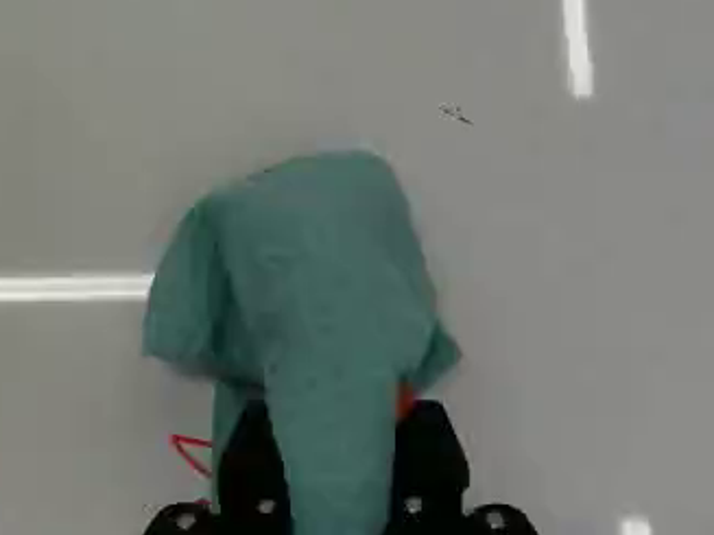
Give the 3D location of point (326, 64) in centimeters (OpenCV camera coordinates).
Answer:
(-1.4, -9.1, 24.2)

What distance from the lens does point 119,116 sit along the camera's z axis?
0.747 ft

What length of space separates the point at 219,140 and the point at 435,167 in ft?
0.31

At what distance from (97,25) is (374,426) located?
8.61 inches

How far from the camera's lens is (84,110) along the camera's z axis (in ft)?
0.75

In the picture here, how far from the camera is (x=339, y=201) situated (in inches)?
7.21

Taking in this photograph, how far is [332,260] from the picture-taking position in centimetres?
16.9

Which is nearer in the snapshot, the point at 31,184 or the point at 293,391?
the point at 293,391

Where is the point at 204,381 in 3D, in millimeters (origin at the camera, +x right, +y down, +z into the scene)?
(-60, 45, 201)

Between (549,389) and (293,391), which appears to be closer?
(293,391)

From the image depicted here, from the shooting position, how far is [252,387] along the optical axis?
0.587 ft

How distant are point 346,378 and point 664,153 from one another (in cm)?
19.2

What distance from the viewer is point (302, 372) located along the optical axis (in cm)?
15.0

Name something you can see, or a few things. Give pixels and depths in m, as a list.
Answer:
- towel (322, 278): 0.165 m

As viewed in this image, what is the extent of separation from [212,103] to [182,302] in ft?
0.32

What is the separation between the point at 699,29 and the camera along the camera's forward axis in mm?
265

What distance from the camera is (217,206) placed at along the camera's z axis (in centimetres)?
18.0

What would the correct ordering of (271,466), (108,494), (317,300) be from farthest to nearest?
(108,494) > (317,300) > (271,466)
